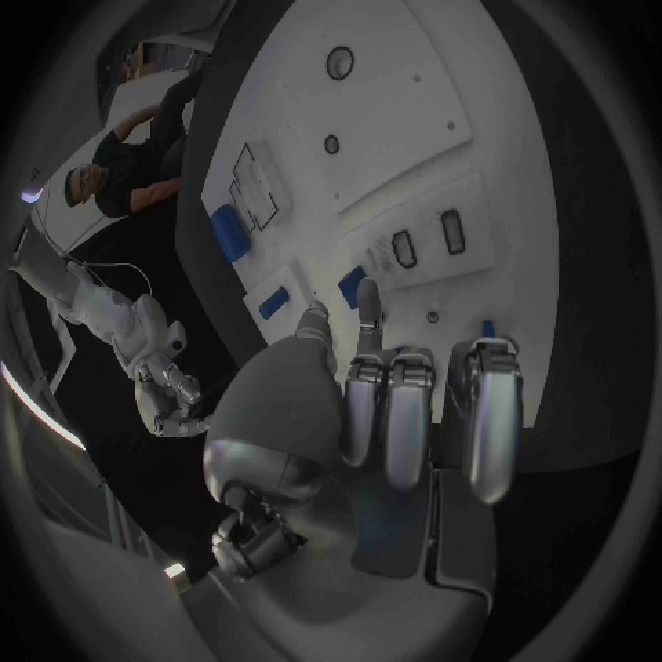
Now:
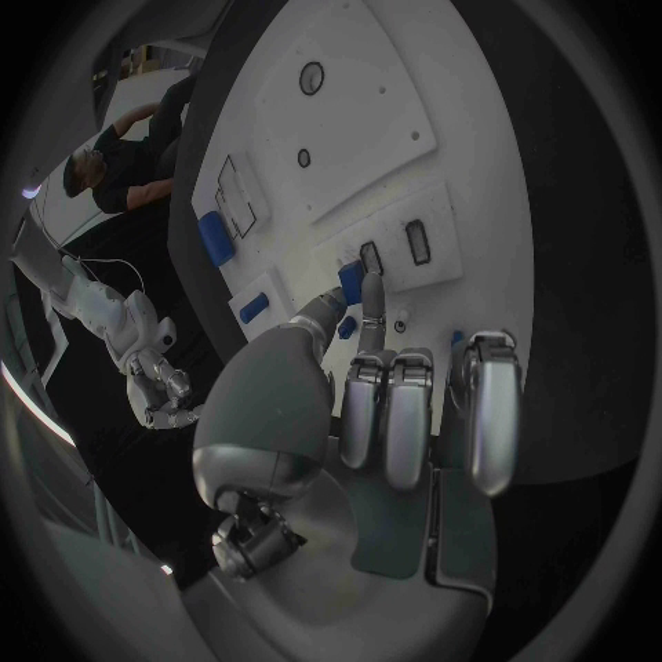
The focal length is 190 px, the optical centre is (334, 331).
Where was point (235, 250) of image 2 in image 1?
[250, 244]
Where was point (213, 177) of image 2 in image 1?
[226, 169]
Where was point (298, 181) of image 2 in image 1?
[325, 168]
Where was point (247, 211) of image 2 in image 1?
[266, 202]
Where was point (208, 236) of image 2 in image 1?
[223, 230]
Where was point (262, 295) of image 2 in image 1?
[282, 290]
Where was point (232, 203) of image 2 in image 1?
[249, 194]
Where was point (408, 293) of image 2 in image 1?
[440, 283]
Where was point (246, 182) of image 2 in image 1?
[265, 172]
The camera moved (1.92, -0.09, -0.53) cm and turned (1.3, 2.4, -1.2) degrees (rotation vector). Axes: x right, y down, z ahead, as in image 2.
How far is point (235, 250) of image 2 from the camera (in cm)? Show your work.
Same point in image 1: (250, 244)
Lens distortion: too large to triangulate
Depth ≈ 24.4 cm
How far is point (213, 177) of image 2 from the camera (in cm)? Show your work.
Same point in image 1: (226, 169)
Lens distortion: too large to triangulate
Depth ≈ 20.0 cm
